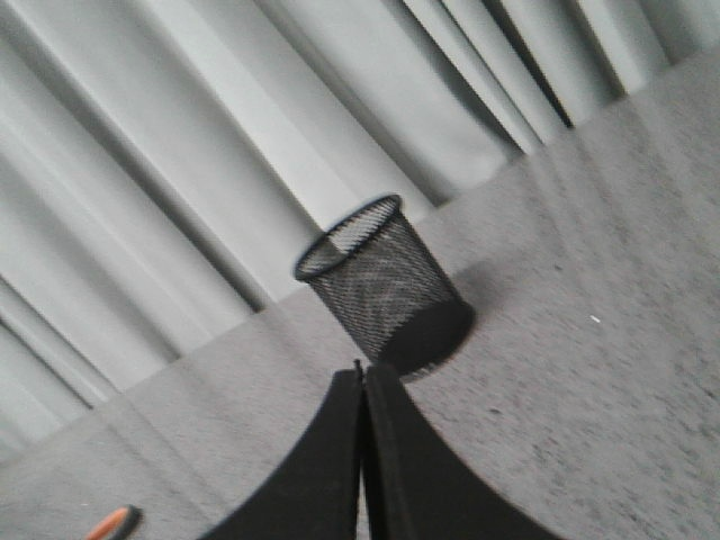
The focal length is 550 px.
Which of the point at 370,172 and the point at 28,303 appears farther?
the point at 28,303

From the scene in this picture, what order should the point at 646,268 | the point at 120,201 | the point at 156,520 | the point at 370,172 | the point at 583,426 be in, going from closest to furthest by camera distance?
the point at 583,426 → the point at 646,268 → the point at 156,520 → the point at 370,172 → the point at 120,201

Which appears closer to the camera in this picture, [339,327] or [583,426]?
[583,426]

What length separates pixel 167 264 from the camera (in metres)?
0.716

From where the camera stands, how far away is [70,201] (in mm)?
749

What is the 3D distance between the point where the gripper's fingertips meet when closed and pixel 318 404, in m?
0.305

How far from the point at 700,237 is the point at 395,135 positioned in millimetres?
396

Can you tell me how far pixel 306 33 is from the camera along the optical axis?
60.9cm

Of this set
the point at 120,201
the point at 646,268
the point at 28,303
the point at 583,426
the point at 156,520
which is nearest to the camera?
the point at 583,426

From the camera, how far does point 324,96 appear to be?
0.612m

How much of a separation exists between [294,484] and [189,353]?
2.548 ft

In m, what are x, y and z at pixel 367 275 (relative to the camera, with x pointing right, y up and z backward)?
(0.002, -0.011, -0.344)

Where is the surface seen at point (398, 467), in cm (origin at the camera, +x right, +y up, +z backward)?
(0.5, -2.8, -7.5)

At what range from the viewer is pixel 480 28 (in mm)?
556

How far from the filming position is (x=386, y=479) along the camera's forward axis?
0.237ft

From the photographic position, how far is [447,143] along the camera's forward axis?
63.5 centimetres

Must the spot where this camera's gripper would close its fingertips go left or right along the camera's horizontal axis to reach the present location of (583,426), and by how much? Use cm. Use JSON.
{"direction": "right", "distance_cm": 9.4}

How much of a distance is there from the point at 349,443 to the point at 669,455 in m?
0.174

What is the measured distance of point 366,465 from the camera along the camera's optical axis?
9.3 cm

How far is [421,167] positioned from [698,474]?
496 mm

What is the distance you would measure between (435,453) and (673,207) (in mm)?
319

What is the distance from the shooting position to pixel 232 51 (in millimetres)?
589

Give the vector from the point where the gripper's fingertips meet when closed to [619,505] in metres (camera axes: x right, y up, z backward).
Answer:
(0.091, -0.057, -0.083)

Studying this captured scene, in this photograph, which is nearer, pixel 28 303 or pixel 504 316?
pixel 504 316

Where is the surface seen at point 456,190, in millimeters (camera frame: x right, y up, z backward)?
(109, 80, -654)

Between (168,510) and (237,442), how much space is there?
67 millimetres

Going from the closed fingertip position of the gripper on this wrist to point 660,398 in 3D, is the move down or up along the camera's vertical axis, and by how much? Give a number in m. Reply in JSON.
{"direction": "down", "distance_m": 0.026}
